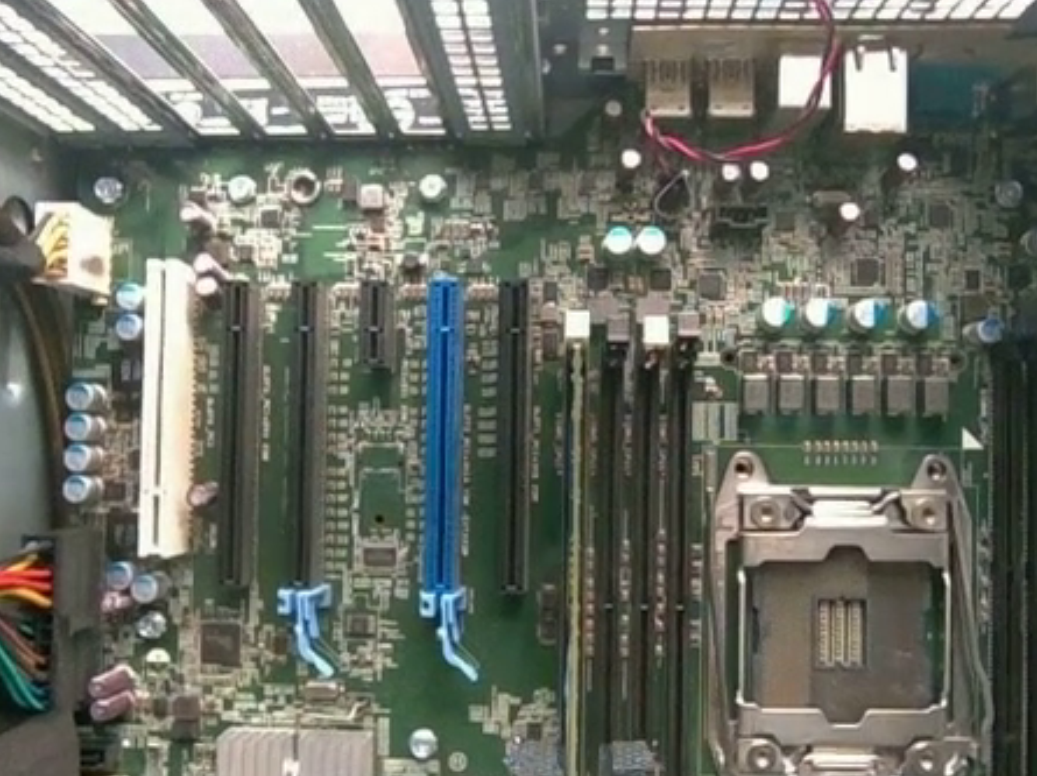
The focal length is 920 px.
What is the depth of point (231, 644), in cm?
27.8
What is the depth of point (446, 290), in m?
0.272
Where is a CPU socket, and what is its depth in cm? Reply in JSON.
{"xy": [842, 632], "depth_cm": 27.0}
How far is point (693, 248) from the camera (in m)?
0.278
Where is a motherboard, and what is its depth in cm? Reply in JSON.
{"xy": [576, 446], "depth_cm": 27.2}
